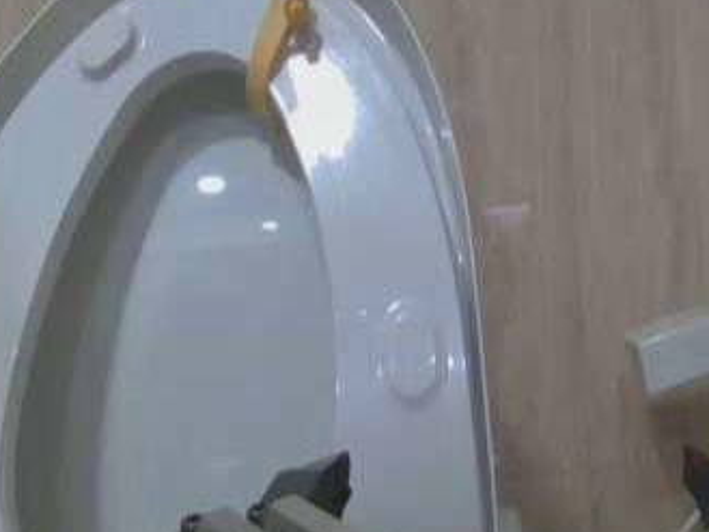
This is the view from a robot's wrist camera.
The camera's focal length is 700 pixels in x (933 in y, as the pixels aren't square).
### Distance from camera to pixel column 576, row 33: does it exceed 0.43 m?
Yes

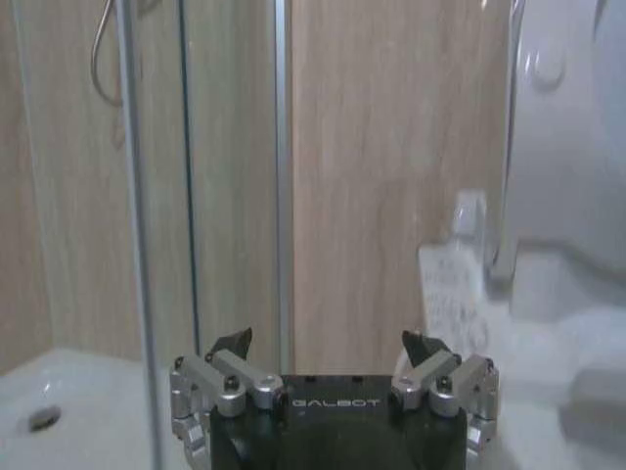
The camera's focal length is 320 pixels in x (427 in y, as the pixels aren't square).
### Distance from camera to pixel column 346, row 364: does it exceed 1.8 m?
No

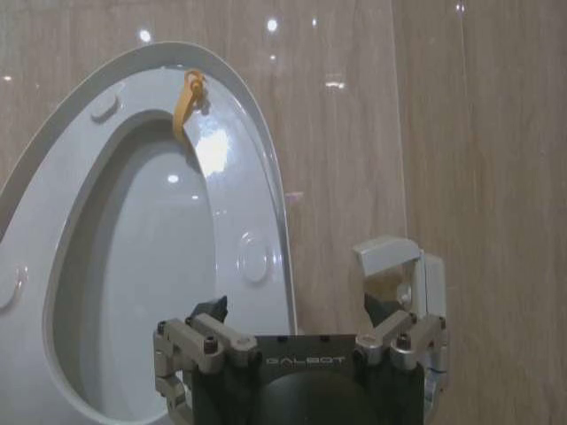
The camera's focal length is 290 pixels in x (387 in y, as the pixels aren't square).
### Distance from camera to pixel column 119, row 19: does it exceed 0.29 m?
Yes

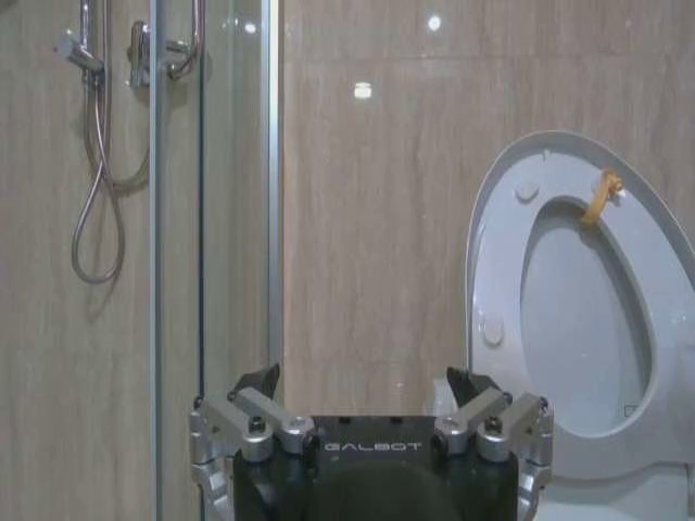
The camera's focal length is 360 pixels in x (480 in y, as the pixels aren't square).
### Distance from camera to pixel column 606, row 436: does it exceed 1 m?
No

